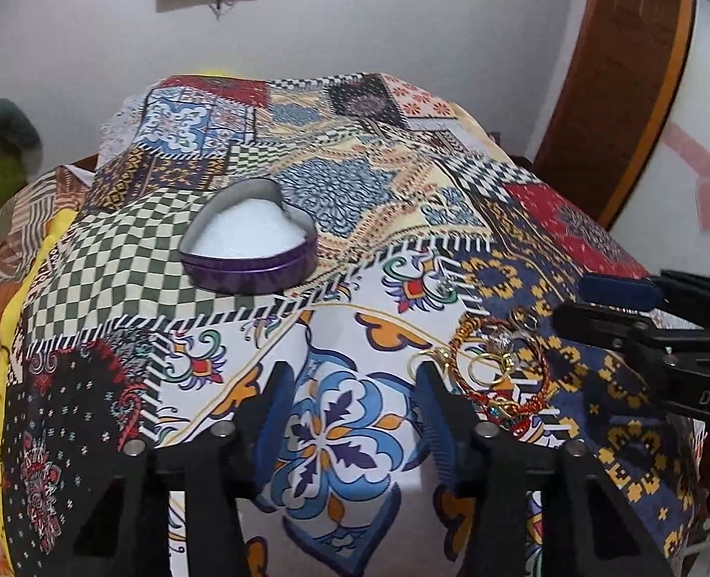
I need to know which is nearer the camera, the surface at (206, 381) or the surface at (473, 80). surface at (206, 381)
What's the camera's distance to the surface at (209, 371)? Report lengths in inches. Round it. Digits only. 7
At what distance from the camera does the surface at (527, 88) appear? Report lengths in inches. Round it. Digits only. 58
Work out how far the surface at (206, 381) is from the surface at (473, 80). Report lengths in inches. Round it. Digits only. 74
Camera distance of the surface at (259, 362)? Report lengths in inches. Round it. Digits only. 7
So how far away from us is the surface at (291, 153) in this picture? Report lengths in inches. Round it. Digits only. 15
